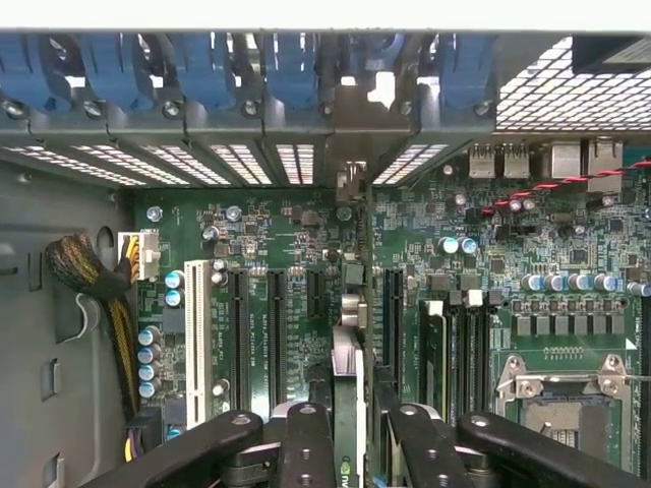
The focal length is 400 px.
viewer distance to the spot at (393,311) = 21 centimetres
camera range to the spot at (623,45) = 8 centimetres
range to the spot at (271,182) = 20 centimetres
